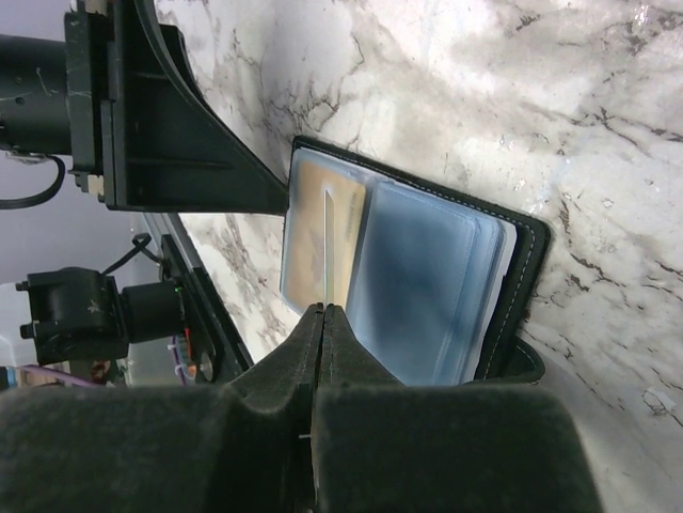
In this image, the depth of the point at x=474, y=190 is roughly 16 cm.
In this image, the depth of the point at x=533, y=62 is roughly 13 cm.
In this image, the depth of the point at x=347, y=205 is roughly 20 cm.
